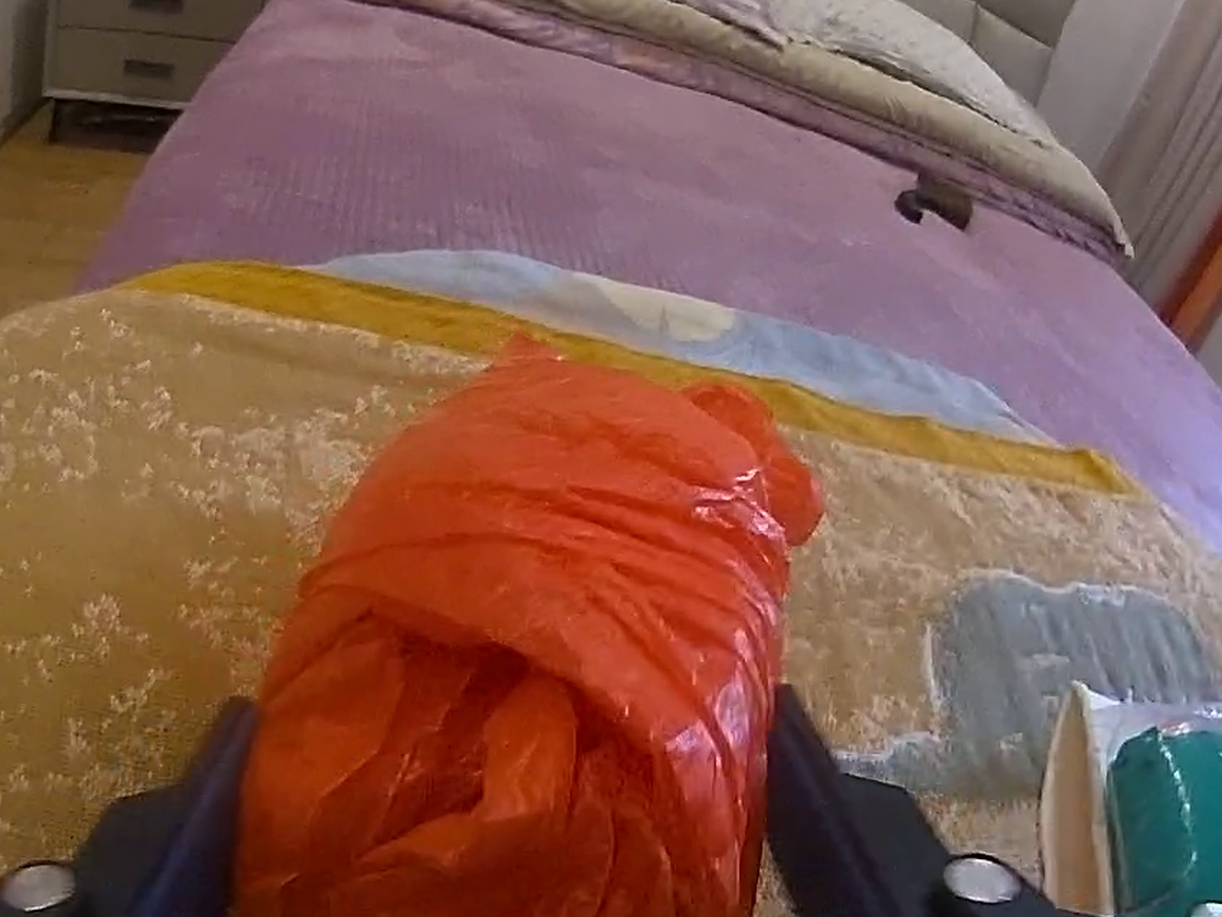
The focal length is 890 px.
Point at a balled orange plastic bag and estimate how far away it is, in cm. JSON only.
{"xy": [502, 790], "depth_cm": 8.3}
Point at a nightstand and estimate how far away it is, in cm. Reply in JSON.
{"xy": [141, 9], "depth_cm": 150.7}
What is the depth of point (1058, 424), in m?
0.815
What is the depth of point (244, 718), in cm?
10.0
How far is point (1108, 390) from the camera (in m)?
0.967
